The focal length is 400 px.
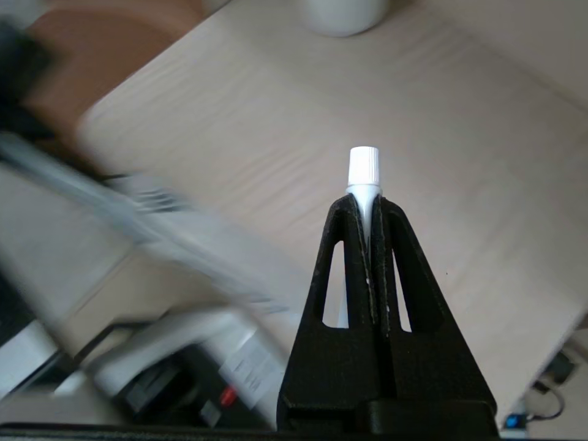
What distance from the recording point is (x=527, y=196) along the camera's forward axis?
13.01 inches

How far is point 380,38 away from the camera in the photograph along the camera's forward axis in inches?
16.72

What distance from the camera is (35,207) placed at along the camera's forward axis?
4.756 feet

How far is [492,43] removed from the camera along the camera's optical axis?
0.374 meters

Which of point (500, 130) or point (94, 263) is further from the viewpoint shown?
point (94, 263)

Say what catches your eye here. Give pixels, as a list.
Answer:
- small white tube (363, 174)

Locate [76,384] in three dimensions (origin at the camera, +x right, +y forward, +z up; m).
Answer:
(-0.252, 0.483, -0.193)

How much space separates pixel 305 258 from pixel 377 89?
0.194 metres

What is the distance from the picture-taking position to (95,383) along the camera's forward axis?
0.510 m

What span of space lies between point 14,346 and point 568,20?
2.282ft

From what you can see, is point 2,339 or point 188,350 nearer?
point 2,339

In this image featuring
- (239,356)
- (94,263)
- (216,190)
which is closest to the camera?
(216,190)

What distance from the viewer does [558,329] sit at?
0.288 m

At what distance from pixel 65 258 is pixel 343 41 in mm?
1255

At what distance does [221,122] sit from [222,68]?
72mm

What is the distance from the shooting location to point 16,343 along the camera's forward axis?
1.726 ft

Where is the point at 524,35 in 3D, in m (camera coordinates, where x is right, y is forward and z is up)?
(0.212, 0.343, 0.170)

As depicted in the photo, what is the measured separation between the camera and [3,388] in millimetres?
502
